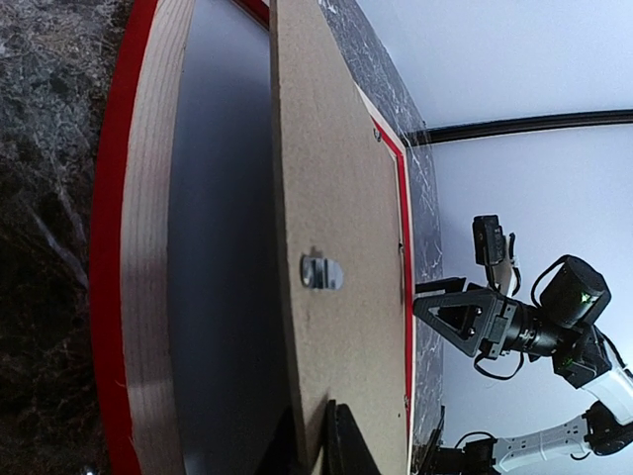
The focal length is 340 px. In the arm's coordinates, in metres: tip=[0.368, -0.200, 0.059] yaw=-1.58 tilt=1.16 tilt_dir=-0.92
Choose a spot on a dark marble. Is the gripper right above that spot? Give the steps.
Dark marble: at (57, 44)
Going straight down, the gripper lands at: (208, 395)
Offset right in the picture ≈ -0.074 m
Offset up in the picture ≈ 0.109 m
Picture right, in the arm's axes = (cos(yaw), sin(yaw)) = (cos(-1.58), sin(-1.58)) = (-0.009, -1.000)
Picture up, in the arm's axes = (-sin(yaw), cos(yaw)) = (1.000, -0.009)
Move = offset right × picture right + offset up × picture up = -0.074 × (-0.009, -1.000) + 0.109 × (1.000, -0.009) = (0.110, 0.073) m
New position = tip + move = (0.368, -0.200) + (0.110, 0.073) = (0.478, -0.127) m
Distance to move = √(0.110² + 0.073²) = 0.132 m
Lined up (within 0.02 m)? 0.132 ≥ 0.02, so no
